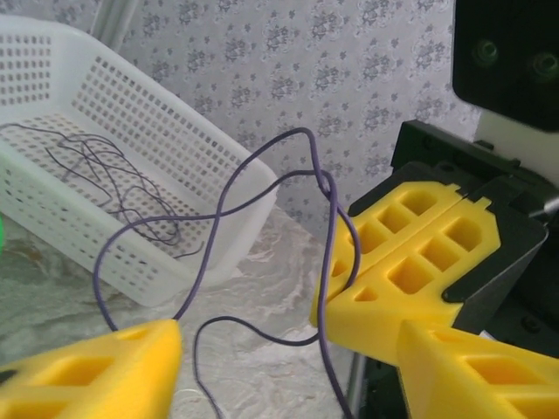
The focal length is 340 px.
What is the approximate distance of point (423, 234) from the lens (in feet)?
0.36

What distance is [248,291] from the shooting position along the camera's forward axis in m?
0.44

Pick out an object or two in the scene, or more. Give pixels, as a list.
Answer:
- purple cable (325, 182)

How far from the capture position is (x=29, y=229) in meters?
0.31

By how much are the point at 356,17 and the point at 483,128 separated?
1.683 ft

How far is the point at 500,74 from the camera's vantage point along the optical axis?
111mm

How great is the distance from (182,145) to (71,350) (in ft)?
1.43

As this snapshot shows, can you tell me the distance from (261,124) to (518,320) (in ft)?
1.99

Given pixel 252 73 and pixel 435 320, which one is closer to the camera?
pixel 435 320

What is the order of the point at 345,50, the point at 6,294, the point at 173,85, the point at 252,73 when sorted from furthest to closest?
the point at 173,85 > the point at 252,73 > the point at 345,50 > the point at 6,294

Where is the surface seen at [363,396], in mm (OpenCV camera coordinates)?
(97, 228, 414)

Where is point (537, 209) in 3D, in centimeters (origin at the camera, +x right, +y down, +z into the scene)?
(8.0, 0.0, 10.7)

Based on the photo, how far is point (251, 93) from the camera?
2.190 feet

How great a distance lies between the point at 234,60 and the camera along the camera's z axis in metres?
0.66

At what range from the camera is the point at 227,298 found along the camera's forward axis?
1.344 feet

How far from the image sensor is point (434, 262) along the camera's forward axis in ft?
0.36

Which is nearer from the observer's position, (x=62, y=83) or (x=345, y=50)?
(x=62, y=83)

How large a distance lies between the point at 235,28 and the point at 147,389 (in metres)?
0.68
